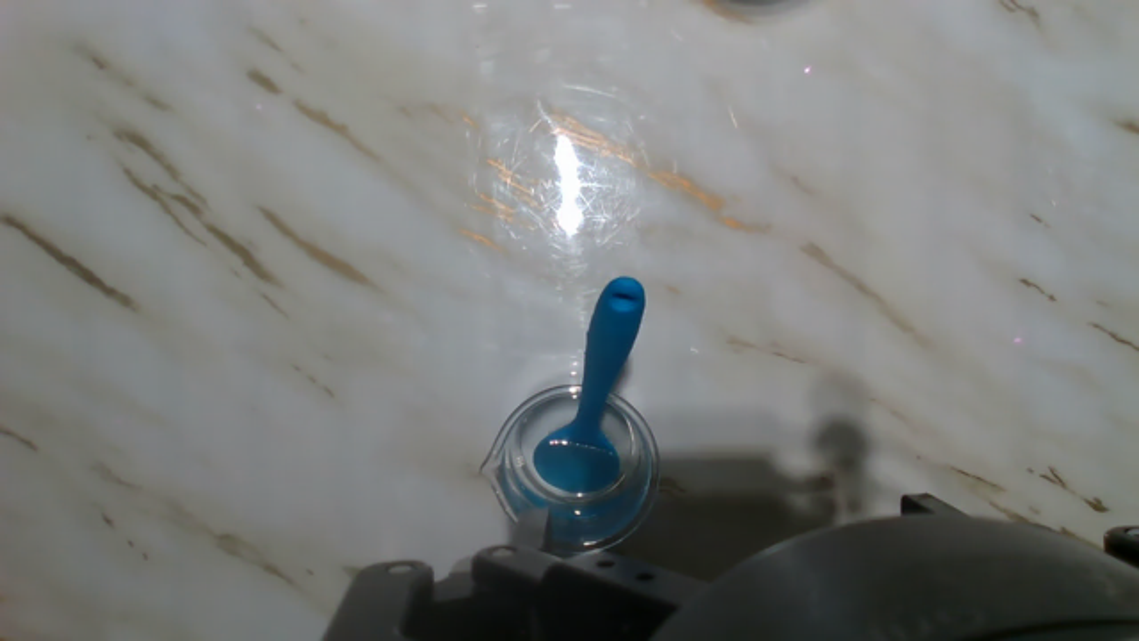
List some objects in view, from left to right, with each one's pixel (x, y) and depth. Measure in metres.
blue spoon: [577, 456], 0.399 m
clear glass beaker: [602, 519], 0.406 m

